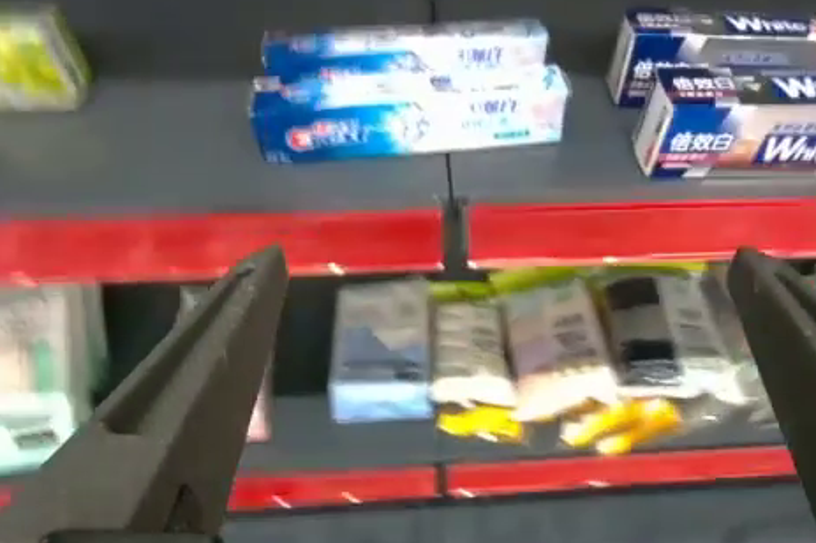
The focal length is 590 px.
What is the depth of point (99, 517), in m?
0.067
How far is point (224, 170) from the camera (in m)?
0.368
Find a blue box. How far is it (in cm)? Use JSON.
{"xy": [385, 113], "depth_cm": 35.9}
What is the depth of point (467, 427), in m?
0.712
